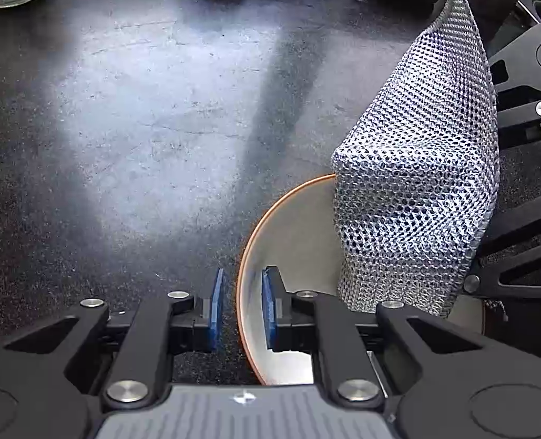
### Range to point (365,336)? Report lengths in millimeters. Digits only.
96

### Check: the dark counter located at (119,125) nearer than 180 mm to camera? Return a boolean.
False

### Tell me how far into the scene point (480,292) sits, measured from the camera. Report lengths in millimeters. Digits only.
136

